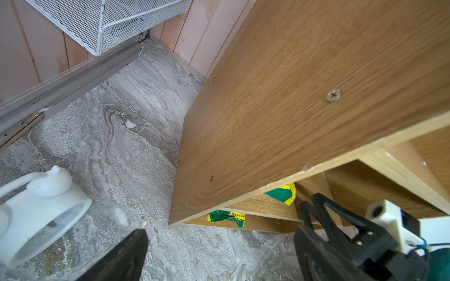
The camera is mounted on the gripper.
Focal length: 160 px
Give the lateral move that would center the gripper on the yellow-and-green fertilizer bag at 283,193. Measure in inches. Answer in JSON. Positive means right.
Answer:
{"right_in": 3.3}
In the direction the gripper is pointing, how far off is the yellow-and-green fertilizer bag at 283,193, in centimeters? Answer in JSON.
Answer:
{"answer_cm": 9.8}
